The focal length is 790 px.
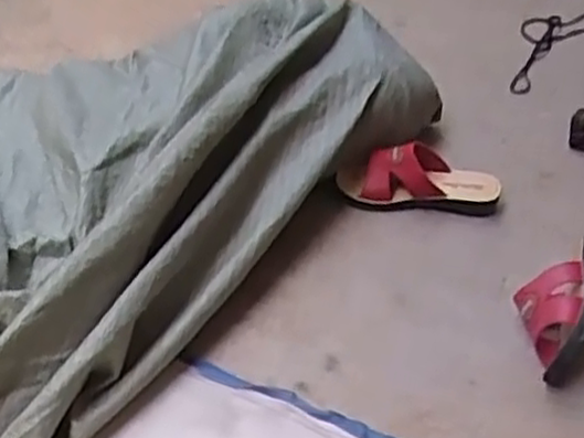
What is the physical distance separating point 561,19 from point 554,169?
527 mm

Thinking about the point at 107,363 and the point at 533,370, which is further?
the point at 533,370

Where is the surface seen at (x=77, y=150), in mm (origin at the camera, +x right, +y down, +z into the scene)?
(-287, -92, 1046)

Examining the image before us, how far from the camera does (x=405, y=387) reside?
0.971 meters

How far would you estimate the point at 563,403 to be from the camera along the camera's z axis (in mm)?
964

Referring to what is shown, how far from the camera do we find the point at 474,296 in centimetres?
108.7

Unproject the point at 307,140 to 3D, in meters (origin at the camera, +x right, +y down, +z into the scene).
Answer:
(0.021, -0.111, 1.126)

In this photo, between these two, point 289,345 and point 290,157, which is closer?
point 289,345

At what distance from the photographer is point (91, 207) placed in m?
1.011

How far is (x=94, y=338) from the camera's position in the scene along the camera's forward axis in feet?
2.850

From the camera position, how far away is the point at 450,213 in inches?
47.12

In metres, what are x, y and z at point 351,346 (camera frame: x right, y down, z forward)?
(0.075, 0.162, 1.006)

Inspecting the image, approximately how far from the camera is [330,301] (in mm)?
1049

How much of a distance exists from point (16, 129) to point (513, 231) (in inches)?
28.53

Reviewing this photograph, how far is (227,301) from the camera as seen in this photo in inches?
41.38

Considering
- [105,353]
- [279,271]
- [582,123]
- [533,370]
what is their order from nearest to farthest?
1. [105,353]
2. [533,370]
3. [279,271]
4. [582,123]

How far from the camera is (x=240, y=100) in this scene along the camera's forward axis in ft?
3.477

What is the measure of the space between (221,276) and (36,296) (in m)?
0.257

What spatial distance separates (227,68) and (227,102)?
6.22 inches

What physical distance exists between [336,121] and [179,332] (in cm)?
40.1

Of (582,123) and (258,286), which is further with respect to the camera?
(582,123)

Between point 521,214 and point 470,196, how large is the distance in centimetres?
7.6

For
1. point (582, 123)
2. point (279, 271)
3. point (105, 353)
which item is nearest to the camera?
point (105, 353)
